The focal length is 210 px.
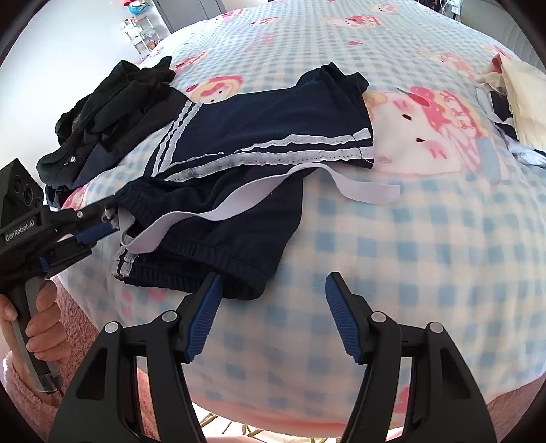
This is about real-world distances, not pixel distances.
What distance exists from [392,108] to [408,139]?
0.06 meters

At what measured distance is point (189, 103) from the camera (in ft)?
0.86

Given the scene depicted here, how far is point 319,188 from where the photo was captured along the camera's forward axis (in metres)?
0.16

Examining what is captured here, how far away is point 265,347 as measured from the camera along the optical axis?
12.2cm

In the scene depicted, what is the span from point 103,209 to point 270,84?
10.59 inches

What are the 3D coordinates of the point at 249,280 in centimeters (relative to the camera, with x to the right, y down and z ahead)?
(-1.4, 3.7, 12.7)

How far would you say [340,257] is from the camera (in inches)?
5.20

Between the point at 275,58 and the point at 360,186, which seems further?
the point at 275,58

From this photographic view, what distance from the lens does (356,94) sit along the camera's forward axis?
17.9 centimetres

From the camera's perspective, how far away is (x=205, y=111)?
24.3 centimetres

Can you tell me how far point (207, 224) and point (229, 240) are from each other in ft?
0.07

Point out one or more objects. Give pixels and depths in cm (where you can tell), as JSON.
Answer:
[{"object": "white elastic band", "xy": [362, 191]}, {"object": "blanket", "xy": [410, 256], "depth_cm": 11.4}, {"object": "cream garment", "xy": [522, 95]}]

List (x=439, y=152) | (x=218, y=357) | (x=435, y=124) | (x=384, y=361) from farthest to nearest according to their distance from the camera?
(x=435, y=124), (x=439, y=152), (x=218, y=357), (x=384, y=361)

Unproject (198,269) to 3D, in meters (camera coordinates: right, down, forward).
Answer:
(-0.052, 0.034, 0.140)

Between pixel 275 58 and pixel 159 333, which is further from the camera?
pixel 275 58

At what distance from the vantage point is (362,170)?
0.16m

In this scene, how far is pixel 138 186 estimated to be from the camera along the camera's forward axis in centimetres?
14.5

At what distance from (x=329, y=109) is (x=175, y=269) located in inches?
7.42
